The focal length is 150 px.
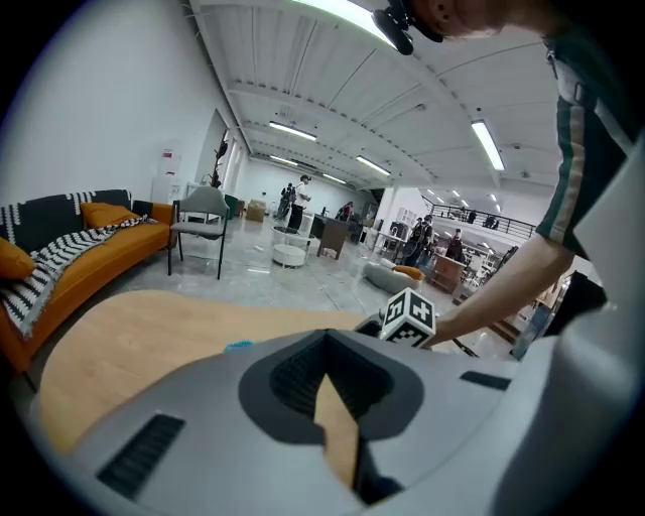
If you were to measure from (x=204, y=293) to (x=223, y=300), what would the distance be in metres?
0.18

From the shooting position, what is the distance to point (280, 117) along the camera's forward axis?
2.93 metres

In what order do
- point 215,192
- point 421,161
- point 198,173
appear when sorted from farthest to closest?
point 421,161 → point 198,173 → point 215,192

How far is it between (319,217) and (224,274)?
2123mm

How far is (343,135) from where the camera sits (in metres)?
3.29

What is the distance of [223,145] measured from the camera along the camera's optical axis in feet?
5.84

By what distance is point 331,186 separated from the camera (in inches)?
223.82

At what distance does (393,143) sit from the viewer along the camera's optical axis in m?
2.93

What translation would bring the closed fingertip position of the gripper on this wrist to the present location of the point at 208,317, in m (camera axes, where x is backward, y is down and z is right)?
(-0.233, 0.118, -0.326)

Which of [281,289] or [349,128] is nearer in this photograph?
[281,289]

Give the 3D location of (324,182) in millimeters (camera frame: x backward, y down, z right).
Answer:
(-5597, -2856, 12)

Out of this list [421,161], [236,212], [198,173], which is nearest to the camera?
[198,173]

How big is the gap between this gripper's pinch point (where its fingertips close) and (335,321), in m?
0.44

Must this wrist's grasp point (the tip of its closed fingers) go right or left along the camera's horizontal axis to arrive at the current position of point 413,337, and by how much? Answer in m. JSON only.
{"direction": "right", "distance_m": 0.133}

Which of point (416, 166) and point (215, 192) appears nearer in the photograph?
point (215, 192)

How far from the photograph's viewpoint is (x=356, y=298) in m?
1.70

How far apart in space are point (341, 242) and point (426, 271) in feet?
9.55

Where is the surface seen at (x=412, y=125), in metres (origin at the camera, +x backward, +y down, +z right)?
(-2.045, -2.411, 1.640)

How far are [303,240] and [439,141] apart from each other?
10.718 feet

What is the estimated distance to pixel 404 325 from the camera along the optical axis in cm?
20.3

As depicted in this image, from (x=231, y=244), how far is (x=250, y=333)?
222.3cm

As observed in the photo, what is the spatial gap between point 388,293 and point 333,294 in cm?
95.8

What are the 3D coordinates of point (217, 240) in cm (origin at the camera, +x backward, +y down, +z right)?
(-212.3, -24.8, -169.0)

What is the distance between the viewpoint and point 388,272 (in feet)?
6.59

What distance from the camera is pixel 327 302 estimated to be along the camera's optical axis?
4.754 feet

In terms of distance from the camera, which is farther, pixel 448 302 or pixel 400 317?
pixel 448 302

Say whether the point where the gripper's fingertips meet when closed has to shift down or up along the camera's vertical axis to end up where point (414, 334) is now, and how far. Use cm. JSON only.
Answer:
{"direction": "down", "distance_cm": 6.8}
